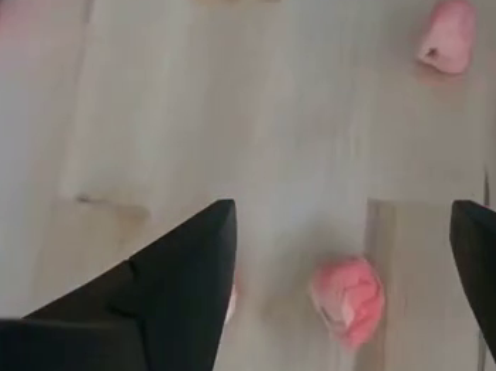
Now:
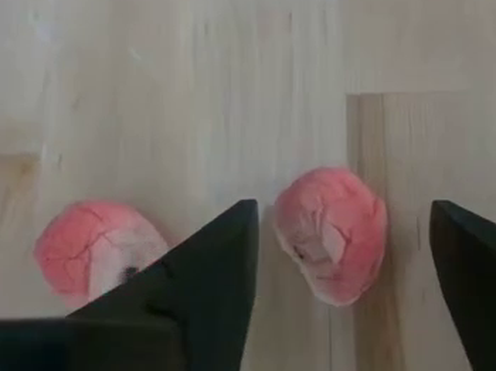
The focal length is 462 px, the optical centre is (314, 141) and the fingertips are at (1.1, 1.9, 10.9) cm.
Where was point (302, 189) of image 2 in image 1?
[332, 274]
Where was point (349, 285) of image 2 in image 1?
[353, 341]
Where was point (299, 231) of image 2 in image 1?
[327, 301]
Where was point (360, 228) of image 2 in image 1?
[365, 307]
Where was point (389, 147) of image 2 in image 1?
[393, 244]
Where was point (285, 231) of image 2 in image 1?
[319, 299]
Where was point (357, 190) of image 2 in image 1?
[367, 281]
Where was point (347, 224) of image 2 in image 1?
[358, 303]
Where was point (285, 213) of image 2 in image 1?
[320, 287]
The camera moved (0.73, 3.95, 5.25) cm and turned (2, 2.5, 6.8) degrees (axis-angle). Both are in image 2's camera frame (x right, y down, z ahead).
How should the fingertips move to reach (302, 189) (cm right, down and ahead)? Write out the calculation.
In image 1: (332, 274)
Lens distortion: small
Corrected for the turn = (332, 274) rotated by (-2, -2.5, -6.8) degrees = (329, 289)
Disparity in y = 289 - 189 = 100 px
Pixels from centre = 289 - 141 = 148 px
Depth = (focal length · move down - pixels from centre · move ahead) / disparity = (462 · 3.95 - 148 · 5.25) / 100 = (1824.9 - 777) / 100 = 1047.9 / 100 = 10.5 cm
Right of the camera = (x - centre x) · depth / focal length = (302 - 314) · 10.5 / 462 = -0.3 cm
Down from the camera = (y - centre y) · depth / focal length = (189 - 141) · 10.5 / 462 = 1.1 cm
From the fingertips = (right, down, depth) - fingertips = (-0.3, 1.1, 10.5) - (1.1, 1.9, 10.9) = (-1.4, -0.8, -0.4) cm
Between the fingers? yes
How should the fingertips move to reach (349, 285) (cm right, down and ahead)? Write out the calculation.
In image 1: (353, 341)
Lens distortion: small
Corrected for the turn = (353, 341) rotated by (-2, -2.5, -6.8) degrees = (358, 355)
Disparity in y = 355 - 285 = 70 px
Pixels from centre = 355 - 141 = 214 px
Depth = (focal length · move down - pixels from centre · move ahead) / disparity = (462 · 3.95 - 214 · 5.25) / 70 = (1824.9 - 1123.5) / 70 = 701.4 / 70 = 10.0 cm
Right of the camera = (x - centre x) · depth / focal length = (349 - 314) · 10.0 / 462 = 0.8 cm
Down from the camera = (y - centre y) · depth / focal length = (285 - 141) · 10.0 / 462 = 3.1 cm
From the fingertips = (right, down, depth) - fingertips = (0.8, 3.1, 10.0) - (1.1, 1.9, 10.9) = (-0.3, 1.2, -0.9) cm
Between the fingers? yes
